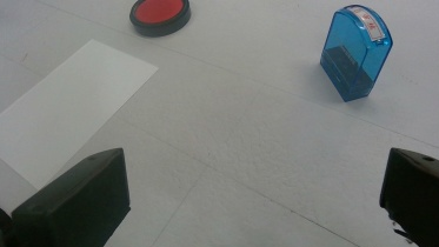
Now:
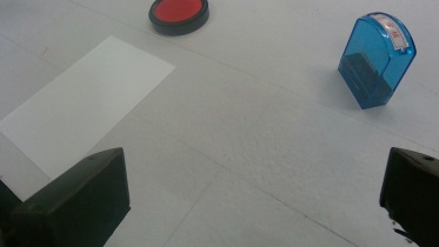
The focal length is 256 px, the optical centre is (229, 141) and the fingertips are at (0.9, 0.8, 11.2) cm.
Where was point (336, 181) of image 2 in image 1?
[320, 175]
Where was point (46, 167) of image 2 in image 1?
[29, 176]
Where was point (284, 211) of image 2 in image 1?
[270, 206]
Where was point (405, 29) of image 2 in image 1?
[381, 21]
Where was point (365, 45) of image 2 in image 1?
[344, 38]
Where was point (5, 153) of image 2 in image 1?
out of view
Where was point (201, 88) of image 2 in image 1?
[185, 88]
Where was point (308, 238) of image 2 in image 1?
[295, 232]
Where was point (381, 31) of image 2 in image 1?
[358, 23]
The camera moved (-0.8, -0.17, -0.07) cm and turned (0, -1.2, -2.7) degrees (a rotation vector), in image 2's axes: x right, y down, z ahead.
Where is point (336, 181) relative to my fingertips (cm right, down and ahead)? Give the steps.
Match in image 1: (320, 175)
Lens distortion: small, but there's too little parallax to triangulate reliably
Depth by eye ~ 18.0 cm
Right of the camera = (x - centre x) * depth / focal length = (336 - 229) * 18.0 / 256 = 7.5 cm
Down from the camera = (y - centre y) * depth / focal length = (181 - 141) * 18.0 / 256 = 2.8 cm
Offset = (right, down, depth) - fingertips = (7.5, 2.8, 18.0) - (0.9, 0.8, 11.2) = (6.6, 2.0, 6.8) cm
Between the fingers? no
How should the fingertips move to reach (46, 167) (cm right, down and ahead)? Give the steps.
Match in image 1: (29, 176)
Lens distortion: small
Corrected for the turn = (29, 176) rotated by (0, 1.2, 2.7) degrees = (36, 166)
Parallax in x = 36 - 46 = -10 px
Pixels from centre = 36 - 229 = -193 px
Depth = (focal length * move right - pixels from centre * move ahead) / parallax = (256 * (-0.8) - (-193) * (-0.07)) / (-10) = (-204.8 - 13.51) / (-10) = -218.31 / (-10) = 21.8 cm
Right of the camera ~ -15.8 cm
Down from the camera ~ 2.2 cm
Offset = (right, down, depth) - fingertips = (-15.8, 2.2, 21.8) - (0.9, 0.8, 11.2) = (-16.7, 1.4, 10.6) cm
Between the fingers? no
